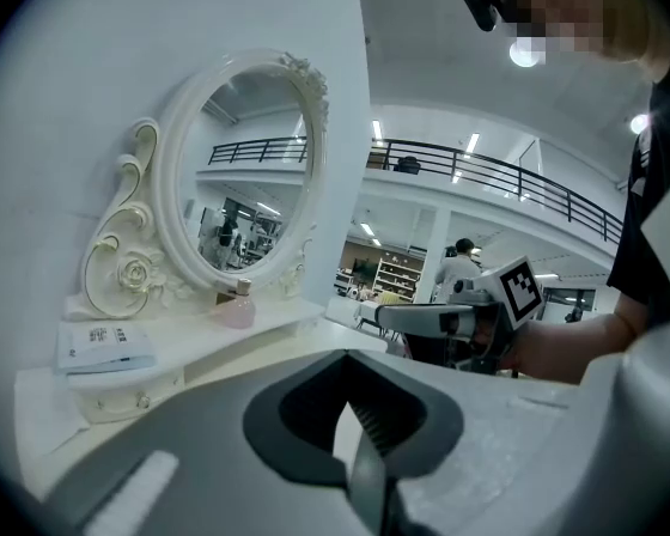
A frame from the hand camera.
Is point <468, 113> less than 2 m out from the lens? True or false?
False.
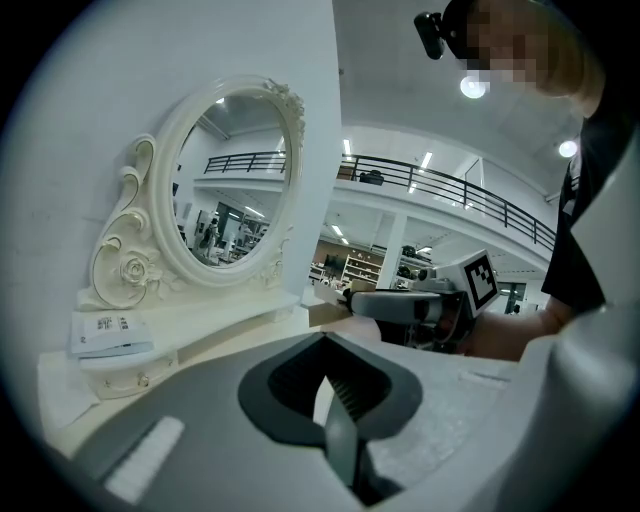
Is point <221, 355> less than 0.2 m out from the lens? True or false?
False.
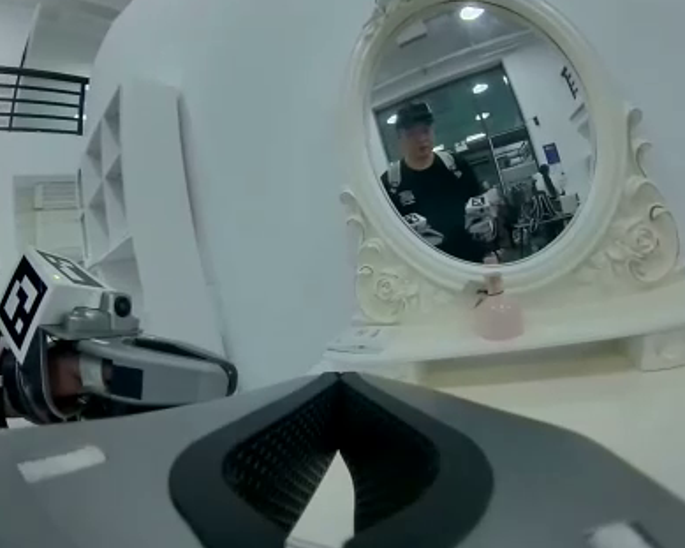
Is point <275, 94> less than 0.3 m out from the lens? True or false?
False.
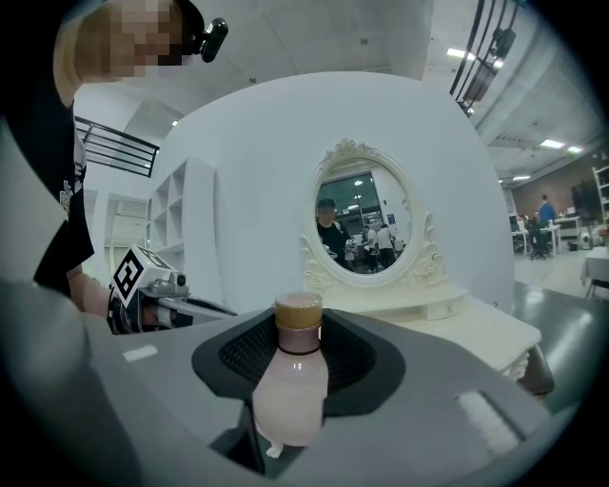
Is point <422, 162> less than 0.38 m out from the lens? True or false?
False.
